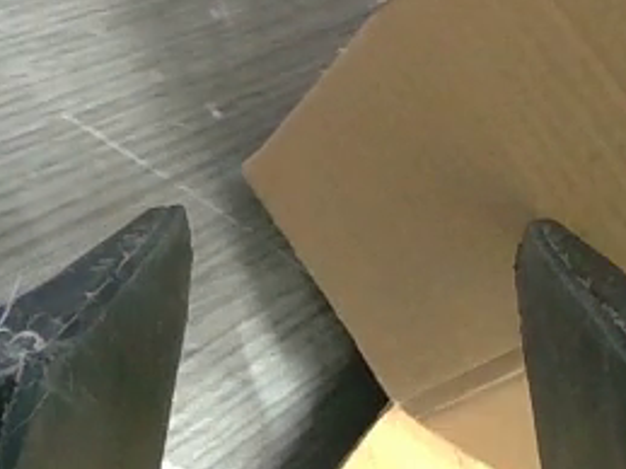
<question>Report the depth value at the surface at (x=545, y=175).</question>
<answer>14.3 cm</answer>
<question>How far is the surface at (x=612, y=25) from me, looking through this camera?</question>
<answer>12.1 cm</answer>
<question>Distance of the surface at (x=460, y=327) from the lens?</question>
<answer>18.0 cm</answer>
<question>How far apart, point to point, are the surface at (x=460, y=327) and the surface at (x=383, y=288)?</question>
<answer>2.0 cm</answer>
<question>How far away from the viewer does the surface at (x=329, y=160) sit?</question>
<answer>18.3 cm</answer>
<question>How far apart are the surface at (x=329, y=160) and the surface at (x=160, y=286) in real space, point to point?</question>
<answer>6.0 cm</answer>
